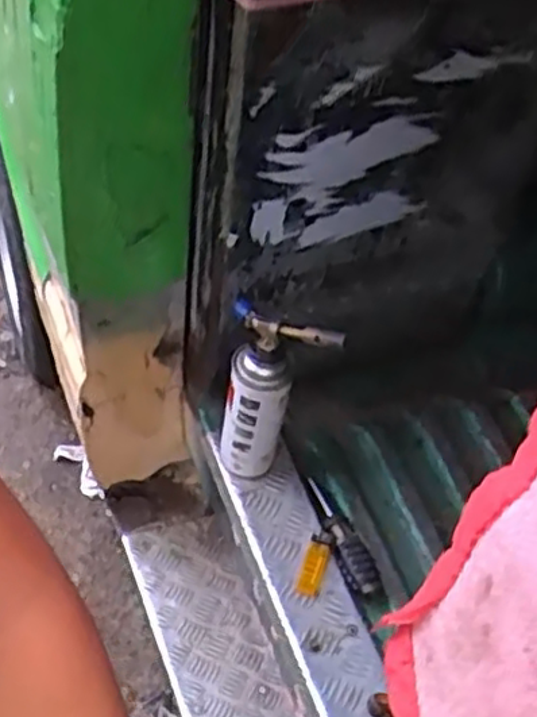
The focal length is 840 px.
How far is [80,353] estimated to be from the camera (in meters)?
0.999

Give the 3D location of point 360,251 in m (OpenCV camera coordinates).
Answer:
(0.096, -0.104, 0.951)

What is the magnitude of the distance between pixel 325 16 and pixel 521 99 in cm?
23.2

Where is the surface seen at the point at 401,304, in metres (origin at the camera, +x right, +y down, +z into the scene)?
(0.153, -0.054, 1.036)

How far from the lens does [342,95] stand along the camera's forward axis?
2.638ft

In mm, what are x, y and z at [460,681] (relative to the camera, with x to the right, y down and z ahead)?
(83, 138, 346)

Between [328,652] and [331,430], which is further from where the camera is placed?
[331,430]

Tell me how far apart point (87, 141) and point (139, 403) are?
33.4 cm

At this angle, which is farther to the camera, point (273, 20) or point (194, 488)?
point (194, 488)

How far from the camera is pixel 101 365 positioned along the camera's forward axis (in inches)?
38.77

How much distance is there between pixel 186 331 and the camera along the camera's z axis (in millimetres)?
1003

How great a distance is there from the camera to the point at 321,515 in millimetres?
928

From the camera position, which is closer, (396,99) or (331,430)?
(396,99)

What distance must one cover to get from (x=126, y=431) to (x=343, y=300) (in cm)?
30.7

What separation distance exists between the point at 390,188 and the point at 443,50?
0.138 m

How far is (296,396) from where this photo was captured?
1.046 m

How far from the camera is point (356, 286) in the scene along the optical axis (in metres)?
0.990

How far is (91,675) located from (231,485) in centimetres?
56.0

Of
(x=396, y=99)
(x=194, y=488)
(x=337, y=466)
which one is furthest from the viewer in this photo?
(x=194, y=488)

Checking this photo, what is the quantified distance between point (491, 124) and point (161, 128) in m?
0.325

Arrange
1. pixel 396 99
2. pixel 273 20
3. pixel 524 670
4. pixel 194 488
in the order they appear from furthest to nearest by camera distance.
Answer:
pixel 194 488
pixel 396 99
pixel 273 20
pixel 524 670

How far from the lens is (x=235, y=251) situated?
0.866 metres

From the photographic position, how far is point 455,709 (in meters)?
0.345
